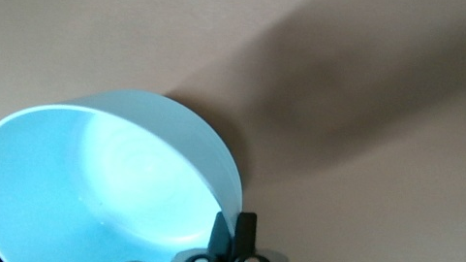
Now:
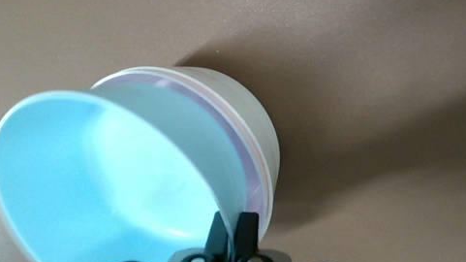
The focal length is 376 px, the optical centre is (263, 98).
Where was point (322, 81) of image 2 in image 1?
[248, 118]
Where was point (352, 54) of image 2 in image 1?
[264, 103]
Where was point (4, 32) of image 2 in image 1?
[24, 75]
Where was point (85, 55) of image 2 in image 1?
[88, 94]
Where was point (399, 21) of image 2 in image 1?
[290, 85]
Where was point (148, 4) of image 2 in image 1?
[133, 64]
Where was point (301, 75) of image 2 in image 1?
[235, 113]
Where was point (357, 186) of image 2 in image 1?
[273, 181]
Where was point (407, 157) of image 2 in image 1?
[301, 163]
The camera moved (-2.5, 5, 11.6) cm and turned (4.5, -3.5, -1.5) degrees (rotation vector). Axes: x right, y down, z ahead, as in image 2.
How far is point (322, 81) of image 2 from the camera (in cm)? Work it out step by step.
In image 1: (248, 118)
Lens distortion: small
With the camera's turn undone = (248, 118) rotated by (-4.5, 3.5, 1.5) degrees = (270, 148)
Parallax in y = 148 - 81 = 67 px
Pixels from centre = 148 - 98 = 50 px
Depth = (focal length × move down - pixels from centre × move ahead) / parallax = (376 × 5 - 50 × 11.6) / 67 = (1880 - 580) / 67 = 1300 / 67 = 19.4 cm
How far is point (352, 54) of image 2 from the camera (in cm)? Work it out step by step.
In image 1: (264, 103)
Lens distortion: small
With the camera's turn undone = (264, 103) rotated by (-4.5, 3.5, 1.5) degrees = (287, 133)
Parallax in y = 133 - 54 = 79 px
Pixels from centre = 133 - 98 = 35 px
Depth = (focal length × move down - pixels from centre × move ahead) / parallax = (376 × 5 - 35 × 11.6) / 79 = (1880 - 406) / 79 = 1474 / 79 = 18.7 cm
